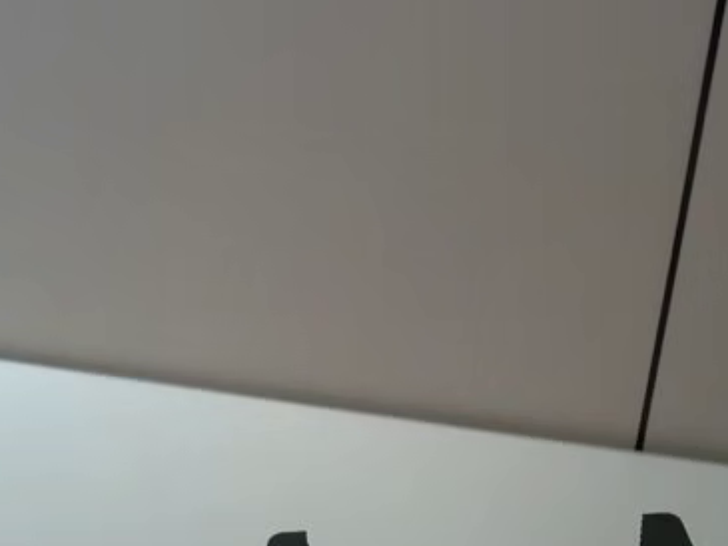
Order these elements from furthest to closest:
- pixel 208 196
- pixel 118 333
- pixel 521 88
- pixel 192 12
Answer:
pixel 118 333
pixel 208 196
pixel 192 12
pixel 521 88

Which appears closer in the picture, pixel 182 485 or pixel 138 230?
pixel 182 485

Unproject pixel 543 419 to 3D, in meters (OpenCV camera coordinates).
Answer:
(0.101, 0.083, 0.432)

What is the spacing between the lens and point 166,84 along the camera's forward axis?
408 millimetres

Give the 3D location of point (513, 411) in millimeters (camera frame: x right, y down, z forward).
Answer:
(85, 79, 436)

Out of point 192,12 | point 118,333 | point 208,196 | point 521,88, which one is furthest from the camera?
point 118,333

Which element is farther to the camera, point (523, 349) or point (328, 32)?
point (523, 349)

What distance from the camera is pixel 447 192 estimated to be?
0.387 m

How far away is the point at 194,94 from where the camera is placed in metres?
0.405

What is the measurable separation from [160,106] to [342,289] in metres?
0.129

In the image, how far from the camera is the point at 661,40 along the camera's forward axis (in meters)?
0.326

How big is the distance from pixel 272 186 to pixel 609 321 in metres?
0.186

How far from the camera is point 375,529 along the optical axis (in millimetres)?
382

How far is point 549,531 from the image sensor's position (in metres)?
0.372

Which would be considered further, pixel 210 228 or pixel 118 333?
pixel 118 333

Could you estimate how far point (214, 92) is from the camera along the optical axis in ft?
1.318

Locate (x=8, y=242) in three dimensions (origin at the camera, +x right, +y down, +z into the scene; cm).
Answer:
(-20.5, -1.7, 48.6)

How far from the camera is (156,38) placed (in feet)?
1.306

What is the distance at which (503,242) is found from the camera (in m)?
0.390

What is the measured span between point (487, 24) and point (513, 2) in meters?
0.014

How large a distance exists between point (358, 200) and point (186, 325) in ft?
0.466

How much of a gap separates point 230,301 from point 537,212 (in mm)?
185

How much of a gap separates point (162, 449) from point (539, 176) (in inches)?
9.85
